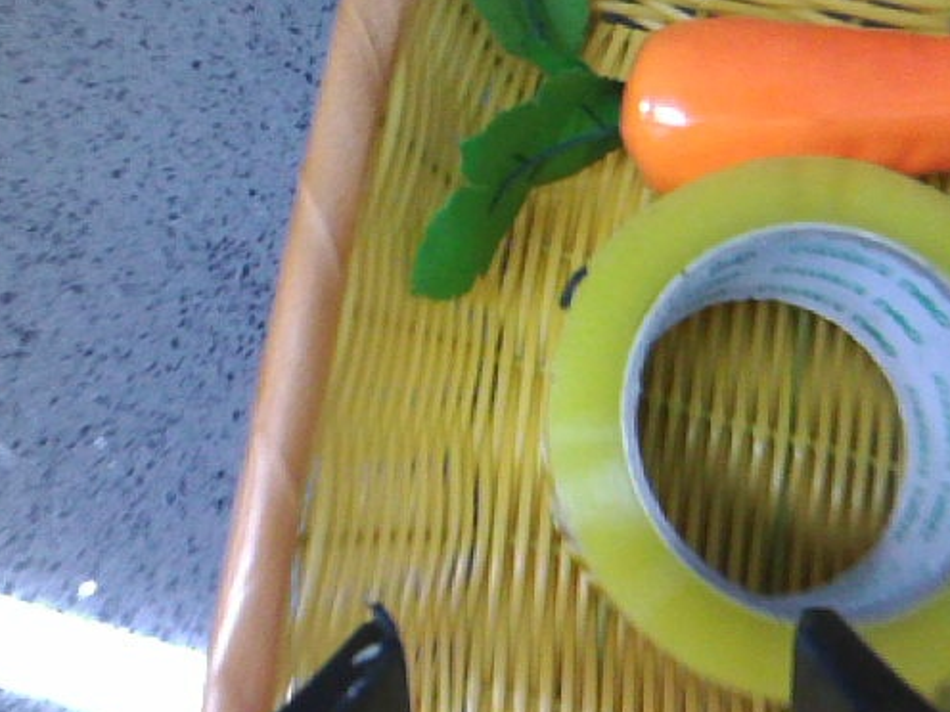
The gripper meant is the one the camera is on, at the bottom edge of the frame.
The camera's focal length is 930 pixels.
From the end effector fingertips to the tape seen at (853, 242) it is 117 millimeters.
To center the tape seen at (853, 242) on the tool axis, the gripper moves 55 millimeters to the right and 39 millimeters up.
